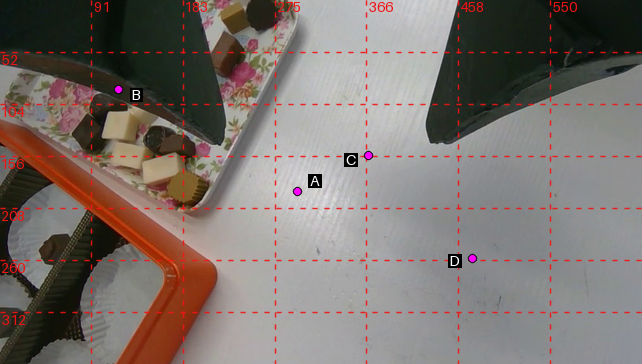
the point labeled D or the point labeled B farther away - the point labeled D
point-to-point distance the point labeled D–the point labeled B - 9 inches
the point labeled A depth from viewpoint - 12 inches
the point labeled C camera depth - 11 inches
